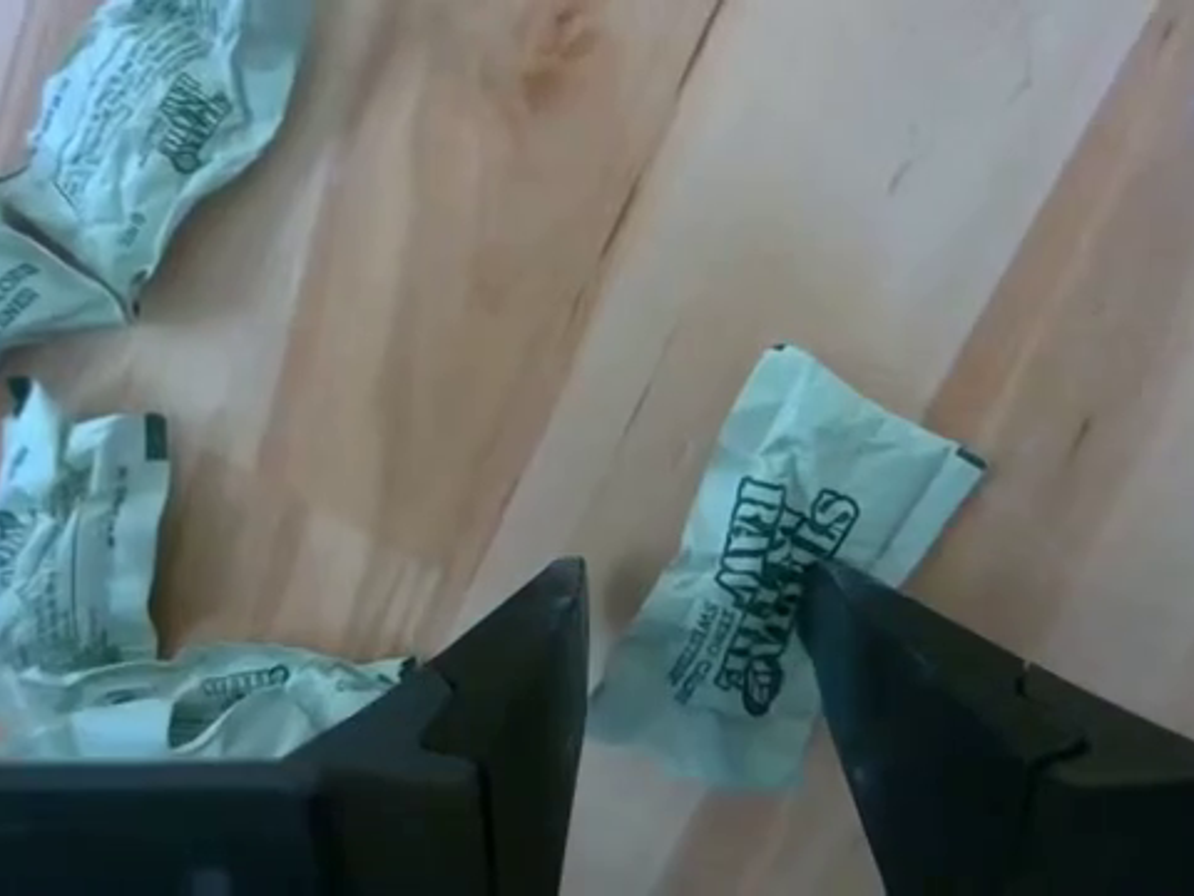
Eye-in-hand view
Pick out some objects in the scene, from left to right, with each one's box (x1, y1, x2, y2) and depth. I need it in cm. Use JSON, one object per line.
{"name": "white candy packet", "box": [2, 0, 313, 299], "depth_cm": 9.7}
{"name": "white candy packet", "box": [590, 346, 983, 786], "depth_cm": 10.5}

